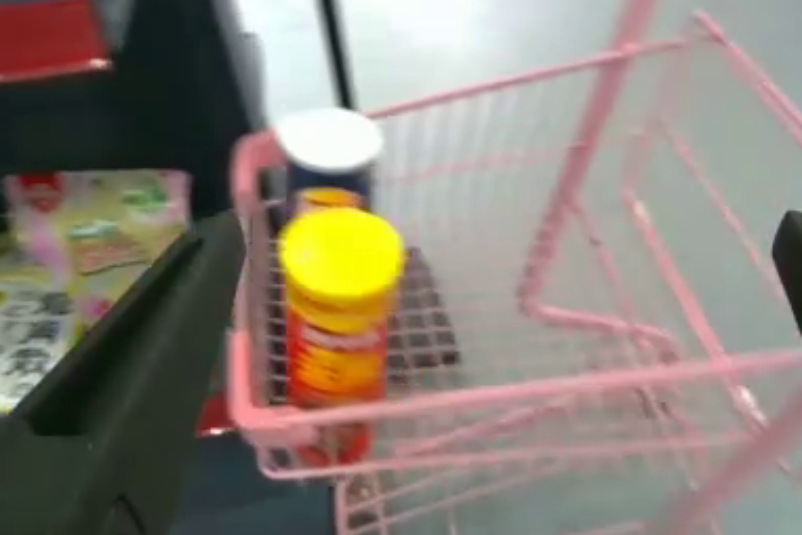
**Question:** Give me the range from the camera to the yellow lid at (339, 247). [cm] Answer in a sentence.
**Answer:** The camera sees the yellow lid at (339, 247) at a depth of 40.0 centimetres.

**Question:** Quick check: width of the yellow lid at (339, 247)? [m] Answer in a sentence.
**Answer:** The physical width of the yellow lid at (339, 247) comes out to 0.069 metres.

